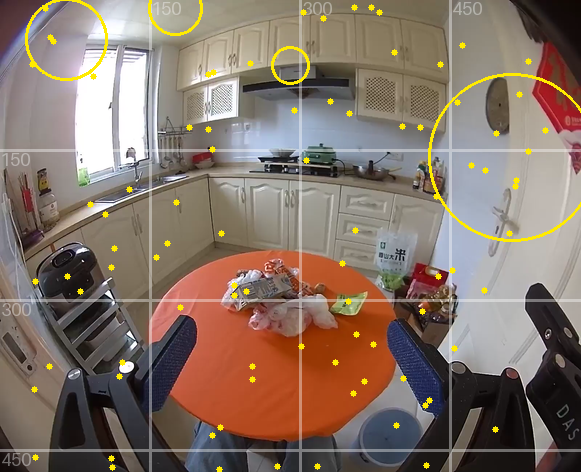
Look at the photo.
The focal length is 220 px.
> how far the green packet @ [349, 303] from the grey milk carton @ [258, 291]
I'd say 21.8 cm.
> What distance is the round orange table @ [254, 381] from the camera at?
The round orange table @ [254, 381] sits about 36.0 cm away.
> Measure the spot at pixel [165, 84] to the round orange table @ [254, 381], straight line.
About 280.5 cm apart.
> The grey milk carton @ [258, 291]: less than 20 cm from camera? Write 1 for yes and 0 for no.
0
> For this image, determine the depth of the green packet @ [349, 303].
Approximately 53.2 cm.
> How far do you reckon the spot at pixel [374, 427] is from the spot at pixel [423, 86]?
It's about 236.1 cm.
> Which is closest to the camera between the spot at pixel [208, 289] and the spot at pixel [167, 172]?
The spot at pixel [208, 289], I think.
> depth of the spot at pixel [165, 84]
171.5 cm from the camera.
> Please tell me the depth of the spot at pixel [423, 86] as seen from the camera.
About 130.0 cm.
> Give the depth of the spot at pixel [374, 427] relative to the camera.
75.4 cm.
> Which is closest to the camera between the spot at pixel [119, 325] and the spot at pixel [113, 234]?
The spot at pixel [119, 325] is the nearer one.
